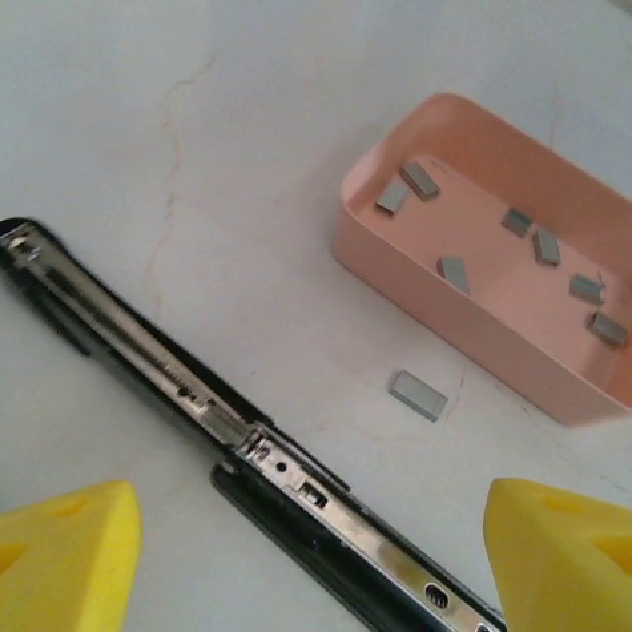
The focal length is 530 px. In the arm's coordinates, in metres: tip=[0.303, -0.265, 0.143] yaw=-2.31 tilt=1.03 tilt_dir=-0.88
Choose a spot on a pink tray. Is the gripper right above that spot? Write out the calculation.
Pink tray: pixel (520, 306)
Where the gripper would land: (242, 577)
Offset right in the image ≈ 0.149 m
Offset up in the image ≈ 0.139 m
Image right, in the arm's axes = (cos(yaw), sin(yaw)) = (cos(-2.31), sin(-2.31)) = (-0.674, -0.739)
Image up, in the arm's axes = (-sin(yaw), cos(yaw)) = (0.739, -0.674)
Move = offset right · image right + offset up · image up = 0.149 · (-0.674, -0.739) + 0.139 · (0.739, -0.674) = (0.002, -0.204) m
Goal = tip + move = (0.303, -0.265) + (0.002, -0.204) = (0.305, -0.469) m
Distance to move = √(0.002² + (-0.204)²) = 0.204 m
Lined up (within 0.02 m)? 0.204 ≥ 0.02, so no
